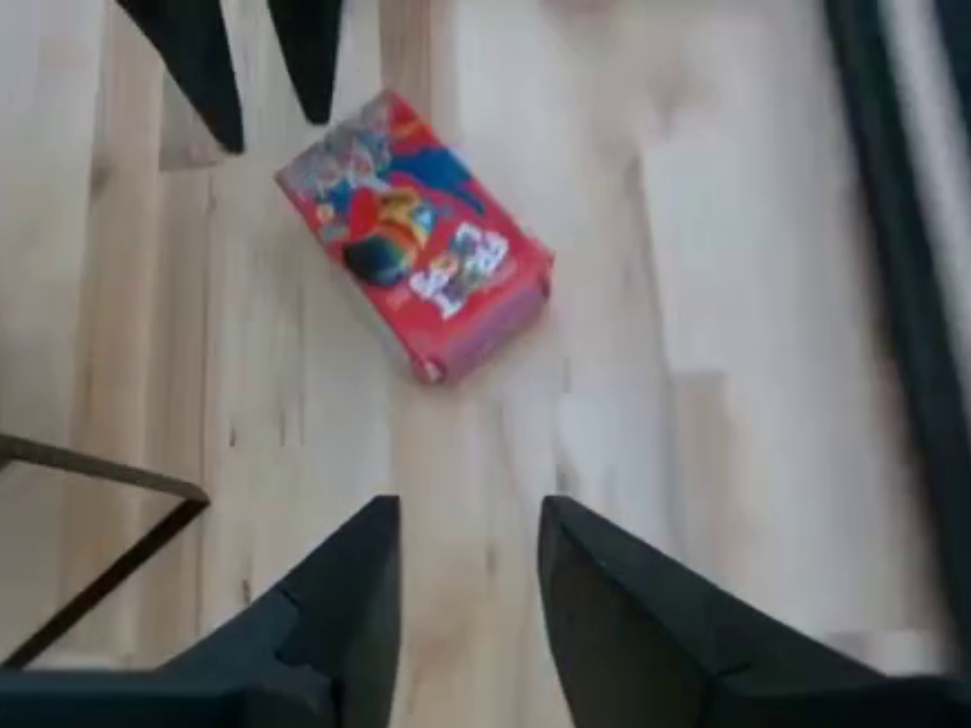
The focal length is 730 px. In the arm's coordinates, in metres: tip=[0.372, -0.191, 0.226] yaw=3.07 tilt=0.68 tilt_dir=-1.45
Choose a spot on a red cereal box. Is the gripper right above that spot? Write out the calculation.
Red cereal box: pixel (452, 271)
Spot straight below the gripper: (504, 599)
Offset right in the picture ≈ -0.018 m
Offset up in the picture ≈ 0.134 m
Picture right, in the arm's axes = (cos(yaw), sin(yaw)) = (cos(3.07), sin(3.07)) = (-0.997, 0.072)
Picture up, in the arm's axes = (-sin(yaw), cos(yaw)) = (-0.072, -0.997)
Move = offset right × picture right + offset up × picture up = -0.018 × (-0.997, 0.072) + 0.134 × (-0.072, -0.997) = (0.008, -0.135) m
New position = tip + move = (0.372, -0.191) + (0.008, -0.135) = (0.380, -0.326) m
Length of the move = √(0.008² + (-0.135)²) = 0.135 m
Lined up (within 0.02 m)? 0.135 ≥ 0.02, so no
